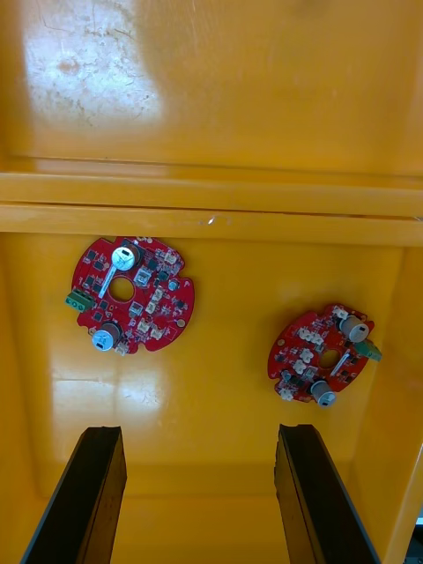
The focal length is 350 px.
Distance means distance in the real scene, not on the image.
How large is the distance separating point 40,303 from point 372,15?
0.976 ft

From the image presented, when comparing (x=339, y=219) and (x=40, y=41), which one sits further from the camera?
(x=40, y=41)

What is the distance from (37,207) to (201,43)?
14.2 centimetres

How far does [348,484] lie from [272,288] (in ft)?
0.737

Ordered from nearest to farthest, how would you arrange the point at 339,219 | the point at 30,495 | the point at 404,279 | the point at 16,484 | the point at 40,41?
1. the point at 339,219
2. the point at 40,41
3. the point at 404,279
4. the point at 16,484
5. the point at 30,495

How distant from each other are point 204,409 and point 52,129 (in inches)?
9.77

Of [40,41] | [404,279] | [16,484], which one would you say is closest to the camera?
[40,41]

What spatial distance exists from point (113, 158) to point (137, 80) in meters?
0.051

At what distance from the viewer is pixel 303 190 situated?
182 mm

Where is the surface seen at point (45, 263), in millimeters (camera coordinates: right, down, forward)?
(-116, -7, 255)

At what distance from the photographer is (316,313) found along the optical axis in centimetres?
27.7

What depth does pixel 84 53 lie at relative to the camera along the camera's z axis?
21.2 centimetres

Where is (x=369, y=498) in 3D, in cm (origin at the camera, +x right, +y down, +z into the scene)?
(14.9, 20.1, 30.6)

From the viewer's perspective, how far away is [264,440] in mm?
317

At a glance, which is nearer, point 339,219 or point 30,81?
point 339,219

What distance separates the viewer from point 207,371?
289 mm

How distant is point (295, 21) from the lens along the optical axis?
0.692 ft

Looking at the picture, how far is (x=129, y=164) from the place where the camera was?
230 mm

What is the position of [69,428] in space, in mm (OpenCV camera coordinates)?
(-119, 138, 305)

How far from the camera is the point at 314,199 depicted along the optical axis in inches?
7.21

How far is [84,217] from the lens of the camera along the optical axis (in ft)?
0.593

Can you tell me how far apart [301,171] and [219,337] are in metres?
0.139
